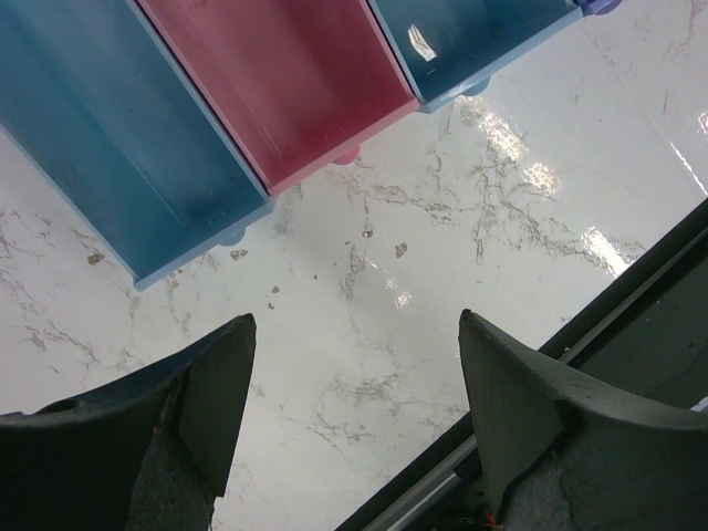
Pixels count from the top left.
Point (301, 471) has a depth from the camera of 346mm.
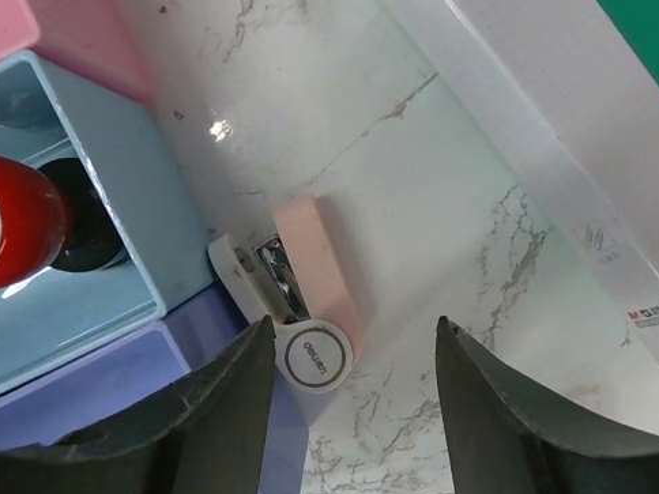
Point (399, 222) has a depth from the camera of 204mm.
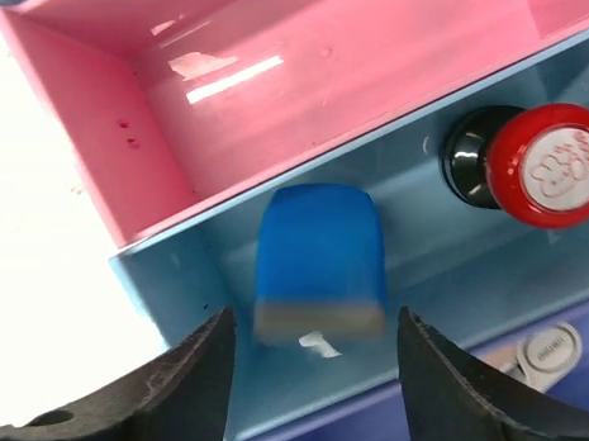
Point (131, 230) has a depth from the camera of 155mm.
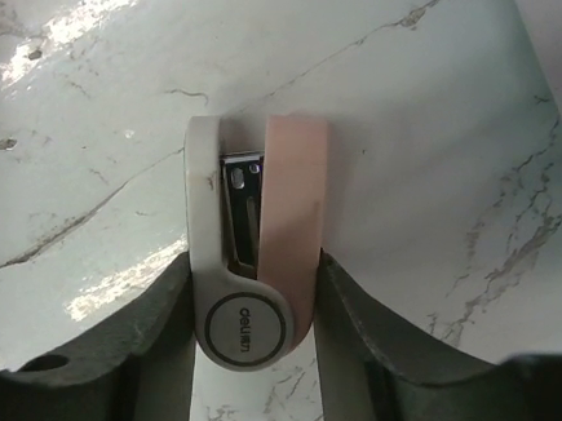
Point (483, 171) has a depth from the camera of 147mm.
